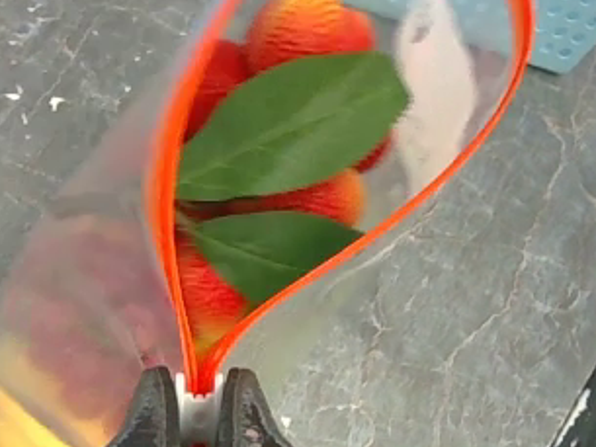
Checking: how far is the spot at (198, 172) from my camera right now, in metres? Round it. 0.22 metres
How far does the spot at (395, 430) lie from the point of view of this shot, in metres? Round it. 0.41 metres
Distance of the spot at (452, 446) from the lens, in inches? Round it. 17 inches
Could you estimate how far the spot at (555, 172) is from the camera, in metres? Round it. 0.55 metres
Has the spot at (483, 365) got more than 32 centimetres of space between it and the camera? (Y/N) Y
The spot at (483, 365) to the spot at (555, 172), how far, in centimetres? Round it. 17 centimetres
